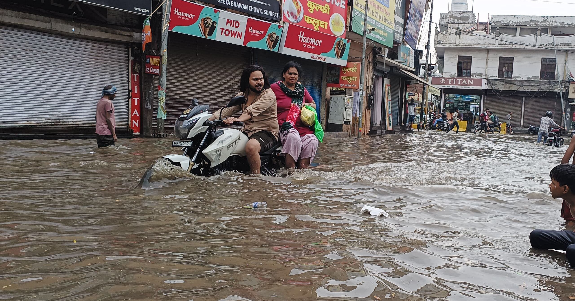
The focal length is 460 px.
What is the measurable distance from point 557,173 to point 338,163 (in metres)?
5.20

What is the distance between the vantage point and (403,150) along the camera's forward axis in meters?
12.3

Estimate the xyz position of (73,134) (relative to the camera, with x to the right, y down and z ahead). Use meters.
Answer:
(-4.90, -0.35, 10.42)

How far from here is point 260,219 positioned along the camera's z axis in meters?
3.53

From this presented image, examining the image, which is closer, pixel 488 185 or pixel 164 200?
pixel 164 200

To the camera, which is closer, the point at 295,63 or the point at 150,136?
the point at 295,63

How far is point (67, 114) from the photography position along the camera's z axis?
10.4m

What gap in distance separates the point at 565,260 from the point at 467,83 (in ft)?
125

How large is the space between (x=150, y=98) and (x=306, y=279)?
10611 millimetres

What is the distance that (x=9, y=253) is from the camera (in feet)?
7.98

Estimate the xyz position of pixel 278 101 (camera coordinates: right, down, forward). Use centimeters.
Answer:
(-11, -62, 582)

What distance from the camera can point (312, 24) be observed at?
16.9m

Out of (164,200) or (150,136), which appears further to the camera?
(150,136)

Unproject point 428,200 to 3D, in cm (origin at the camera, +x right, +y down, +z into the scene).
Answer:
(148, 52, 478)

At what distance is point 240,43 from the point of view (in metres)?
13.7

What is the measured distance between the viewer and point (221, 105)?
1441 centimetres

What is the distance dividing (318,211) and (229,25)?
10.1 metres

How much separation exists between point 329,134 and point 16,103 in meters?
10.8

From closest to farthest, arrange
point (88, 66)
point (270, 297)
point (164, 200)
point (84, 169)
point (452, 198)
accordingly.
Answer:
point (270, 297), point (164, 200), point (452, 198), point (84, 169), point (88, 66)

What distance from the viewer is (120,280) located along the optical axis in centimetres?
208

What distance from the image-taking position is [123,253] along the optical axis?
8.13ft

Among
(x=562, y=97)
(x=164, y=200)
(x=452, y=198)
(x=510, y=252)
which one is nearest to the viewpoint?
(x=510, y=252)

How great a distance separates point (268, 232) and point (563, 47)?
138ft
